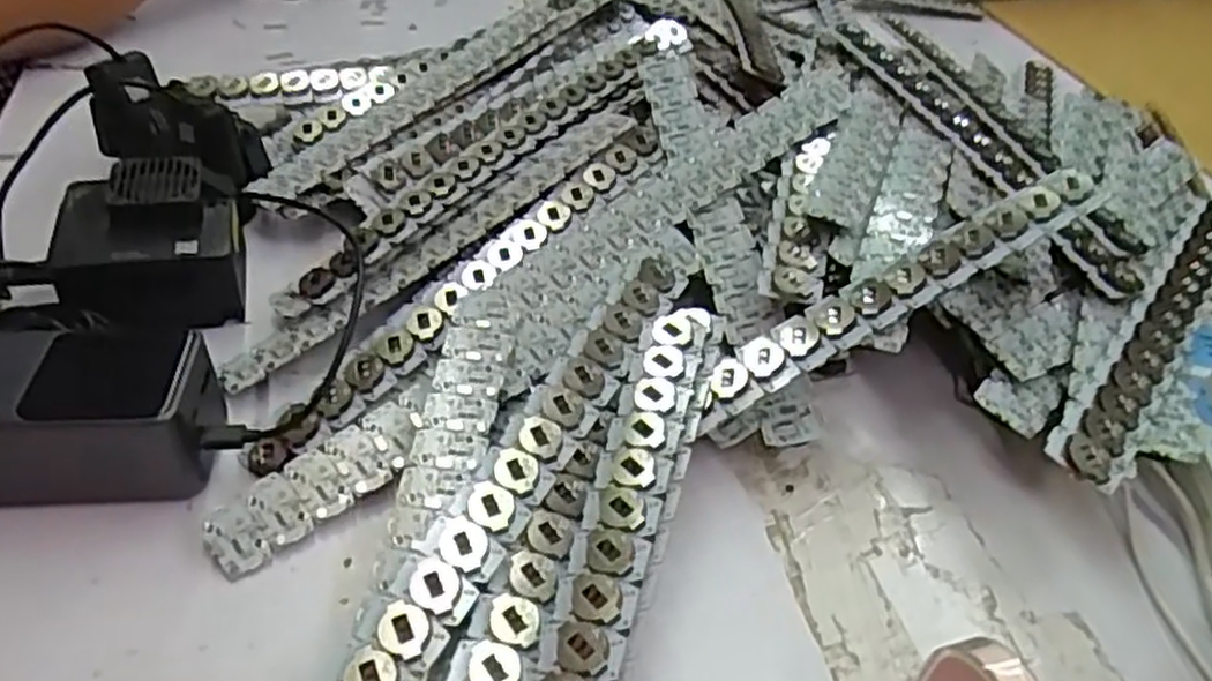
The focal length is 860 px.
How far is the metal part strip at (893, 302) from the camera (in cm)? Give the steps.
Endpoints: (704, 403), (1092, 180)
Real span ~ 19.5 cm
Span in the image = sqrt((1092 - 704)**2 + (403 - 180)**2) = 448 px
Depth = focal length * real span / span in the image = 860 * 19.5 / 448 = 37.4 cm
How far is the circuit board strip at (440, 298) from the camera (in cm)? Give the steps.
Endpoints: (252, 475), (653, 128)
Real span ~ 25.5 cm
Span in the image = sqrt((653 - 252)**2 + (475 - 128)**2) = 530 px
Depth = focal length * real span / span in the image = 860 * 25.5 / 530 = 41.4 cm
